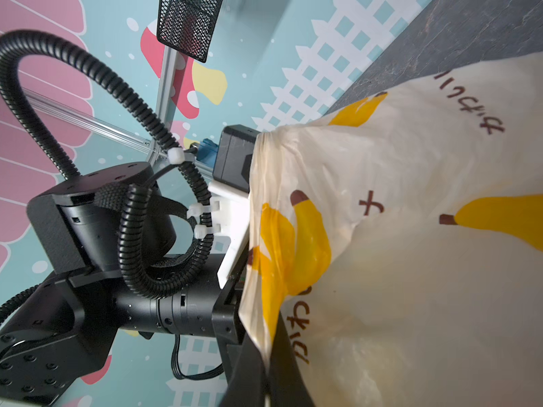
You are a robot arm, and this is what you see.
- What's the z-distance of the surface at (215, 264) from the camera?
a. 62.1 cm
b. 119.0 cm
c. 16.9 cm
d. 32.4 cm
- c.
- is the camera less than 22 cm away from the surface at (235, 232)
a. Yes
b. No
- a.
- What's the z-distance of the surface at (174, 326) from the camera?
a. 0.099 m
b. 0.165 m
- b.
